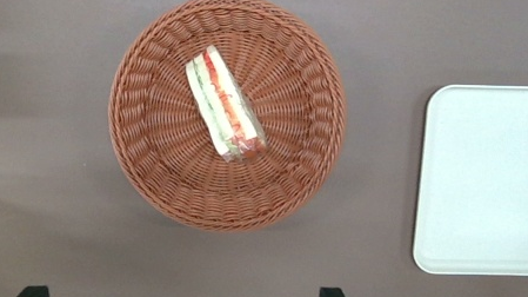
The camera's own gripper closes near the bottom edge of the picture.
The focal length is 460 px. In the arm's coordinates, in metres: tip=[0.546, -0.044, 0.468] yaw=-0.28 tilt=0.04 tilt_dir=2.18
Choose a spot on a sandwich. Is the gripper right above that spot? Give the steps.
Sandwich: at (225, 103)
Going straight down, the gripper lands at: (218, 151)
Offset right in the picture ~ 0.007 m
Offset up in the picture ~ 0.051 m
Picture right, in the arm's axes = (cos(yaw), sin(yaw)) = (cos(-0.28), sin(-0.28)) = (0.961, -0.276)
Picture up, in the arm's axes = (-sin(yaw), cos(yaw)) = (0.276, 0.961)
Move = offset right * picture right + offset up * picture up = 0.007 * (0.961, -0.276) + 0.051 * (0.276, 0.961) = (0.021, 0.047) m
Goal = tip + move = (0.546, -0.044) + (0.021, 0.047) = (0.567, 0.003) m
Distance to move = sqrt(0.021**2 + 0.047**2) = 0.051 m
Lined up (within 0.02 m)? 0.051 >= 0.02, so no
